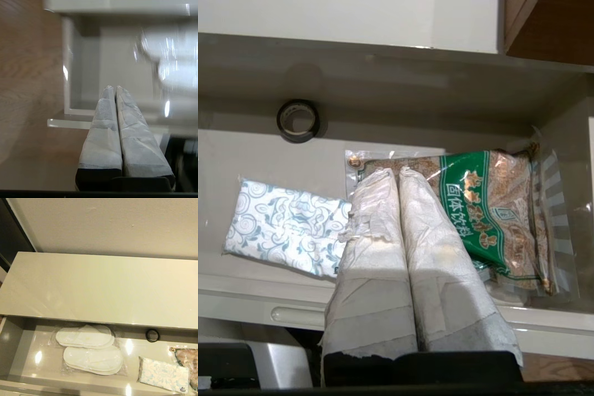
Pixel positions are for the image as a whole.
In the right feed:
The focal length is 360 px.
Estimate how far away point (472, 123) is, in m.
0.539
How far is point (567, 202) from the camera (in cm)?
42.1
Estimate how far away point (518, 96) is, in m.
0.450
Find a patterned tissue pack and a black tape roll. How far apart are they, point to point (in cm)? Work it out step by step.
Patterned tissue pack: at (286, 225), depth ≈ 47.1 cm
Black tape roll: at (298, 119), depth ≈ 53.8 cm
Difference across the image ≈ 15.5 cm
Depth difference = 53.8 - 47.1 = 6.7 cm
Distance = √(difference across the image² + depth difference²) = √(15.5² + 6.7²) = 16.9 cm
